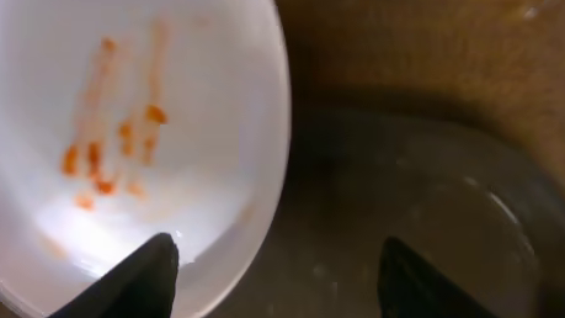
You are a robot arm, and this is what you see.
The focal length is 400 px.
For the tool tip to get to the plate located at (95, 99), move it 0.07 meters to the left, 0.01 meters up and 0.07 meters forward.
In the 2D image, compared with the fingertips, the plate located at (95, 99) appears higher.
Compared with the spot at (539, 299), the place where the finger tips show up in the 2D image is higher.
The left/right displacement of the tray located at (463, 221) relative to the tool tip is 0.06 meters to the right.
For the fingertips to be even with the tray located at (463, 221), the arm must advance 0.03 meters.
